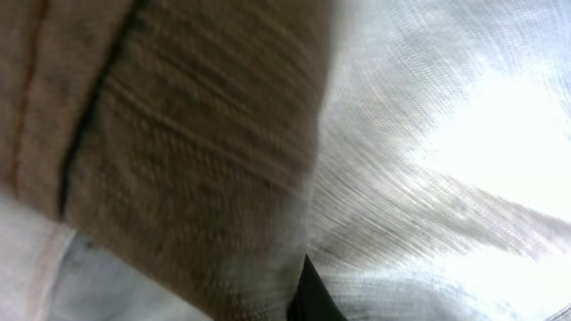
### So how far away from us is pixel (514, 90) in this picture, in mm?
around 113mm

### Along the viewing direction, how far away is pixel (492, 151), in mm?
around 126mm

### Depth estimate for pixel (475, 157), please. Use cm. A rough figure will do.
around 13cm

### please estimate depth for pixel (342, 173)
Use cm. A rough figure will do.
around 12cm

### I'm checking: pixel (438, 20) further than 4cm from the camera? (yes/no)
yes

